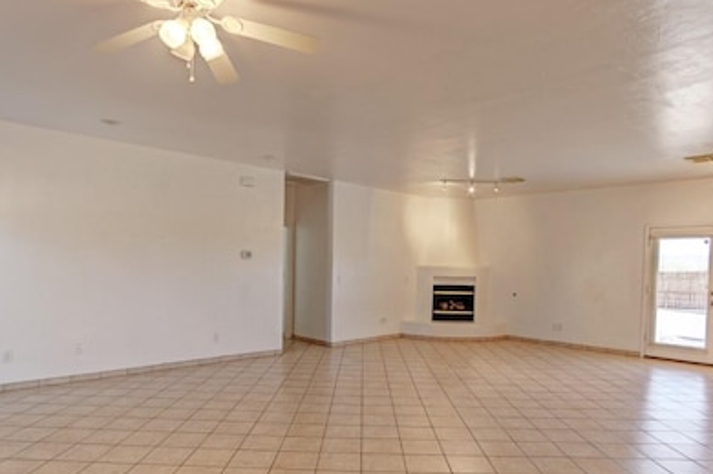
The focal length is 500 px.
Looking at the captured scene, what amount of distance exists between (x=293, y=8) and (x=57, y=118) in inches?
135

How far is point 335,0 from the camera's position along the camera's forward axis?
2683 mm

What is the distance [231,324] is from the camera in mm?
6960

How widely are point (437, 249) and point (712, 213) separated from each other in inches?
173

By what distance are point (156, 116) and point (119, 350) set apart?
9.26 ft

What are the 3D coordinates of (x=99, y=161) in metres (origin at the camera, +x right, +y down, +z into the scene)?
(-2.92, -0.82, 5.82)

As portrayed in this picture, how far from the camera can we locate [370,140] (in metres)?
5.56

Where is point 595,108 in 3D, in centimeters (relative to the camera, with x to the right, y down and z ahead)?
(200, -105, 431)

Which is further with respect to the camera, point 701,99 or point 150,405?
point 150,405

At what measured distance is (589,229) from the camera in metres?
8.50

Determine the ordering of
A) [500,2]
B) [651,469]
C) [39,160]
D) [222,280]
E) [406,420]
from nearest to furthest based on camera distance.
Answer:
[500,2] → [651,469] → [406,420] → [39,160] → [222,280]

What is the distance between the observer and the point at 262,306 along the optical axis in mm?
7335

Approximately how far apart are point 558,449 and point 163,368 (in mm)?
4689

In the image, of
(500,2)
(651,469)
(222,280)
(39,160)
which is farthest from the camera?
(222,280)

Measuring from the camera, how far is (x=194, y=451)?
3.60 metres

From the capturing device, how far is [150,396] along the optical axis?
505 cm

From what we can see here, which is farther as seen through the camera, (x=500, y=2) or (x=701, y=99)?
(x=701, y=99)

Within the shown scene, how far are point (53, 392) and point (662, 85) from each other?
6151mm

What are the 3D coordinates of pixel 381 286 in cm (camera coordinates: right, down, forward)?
(44, 93, 897)

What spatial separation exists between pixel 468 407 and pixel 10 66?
4775 mm

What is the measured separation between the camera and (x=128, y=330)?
19.5 ft

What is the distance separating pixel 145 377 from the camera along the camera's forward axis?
582 centimetres
